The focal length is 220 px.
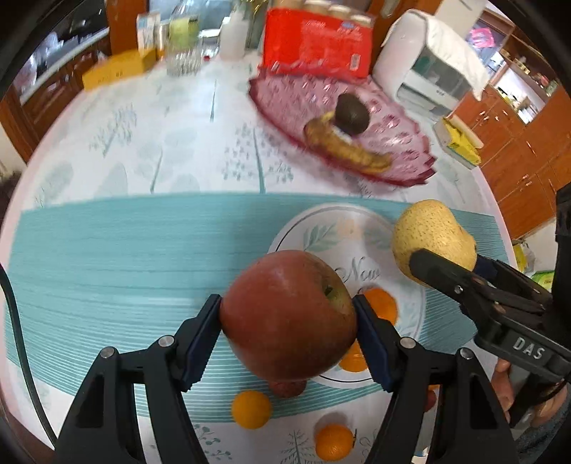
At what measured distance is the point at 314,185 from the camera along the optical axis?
0.26 metres

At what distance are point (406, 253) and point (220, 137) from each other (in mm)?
256

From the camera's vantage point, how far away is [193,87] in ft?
0.99

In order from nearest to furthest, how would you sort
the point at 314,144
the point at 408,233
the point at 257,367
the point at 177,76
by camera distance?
the point at 257,367
the point at 408,233
the point at 314,144
the point at 177,76

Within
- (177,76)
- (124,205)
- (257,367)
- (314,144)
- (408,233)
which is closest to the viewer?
(257,367)

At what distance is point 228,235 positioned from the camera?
0.21m

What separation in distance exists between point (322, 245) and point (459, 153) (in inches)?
19.63

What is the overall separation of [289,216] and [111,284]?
0.20 meters

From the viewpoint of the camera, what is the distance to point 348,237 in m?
0.24

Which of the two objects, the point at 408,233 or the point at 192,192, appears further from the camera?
the point at 192,192

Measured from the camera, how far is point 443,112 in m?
0.44

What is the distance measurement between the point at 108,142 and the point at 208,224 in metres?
0.23

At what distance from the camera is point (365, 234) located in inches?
9.68

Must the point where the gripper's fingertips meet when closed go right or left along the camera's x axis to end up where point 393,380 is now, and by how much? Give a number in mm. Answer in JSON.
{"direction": "right", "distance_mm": 37}

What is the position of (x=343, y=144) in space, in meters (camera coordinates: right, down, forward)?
(0.072, -0.117, 0.238)

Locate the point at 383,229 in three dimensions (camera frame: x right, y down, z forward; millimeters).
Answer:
(125, -16, 255)

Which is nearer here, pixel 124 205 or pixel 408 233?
pixel 408 233

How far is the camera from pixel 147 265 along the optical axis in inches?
7.08

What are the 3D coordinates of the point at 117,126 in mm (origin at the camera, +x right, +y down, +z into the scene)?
(-264, -182, 236)

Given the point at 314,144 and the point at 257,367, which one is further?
the point at 314,144

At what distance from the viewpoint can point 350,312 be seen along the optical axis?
0.310 feet

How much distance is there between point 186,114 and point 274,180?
0.18m

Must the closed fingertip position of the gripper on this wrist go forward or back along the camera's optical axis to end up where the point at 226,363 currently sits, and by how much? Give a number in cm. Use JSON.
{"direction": "forward", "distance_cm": 3.3}

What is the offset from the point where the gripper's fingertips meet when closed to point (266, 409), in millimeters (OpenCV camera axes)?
(-13, 96, 4)

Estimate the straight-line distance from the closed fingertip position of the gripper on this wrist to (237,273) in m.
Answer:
0.08

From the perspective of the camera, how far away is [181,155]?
236 millimetres

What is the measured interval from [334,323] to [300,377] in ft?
0.09
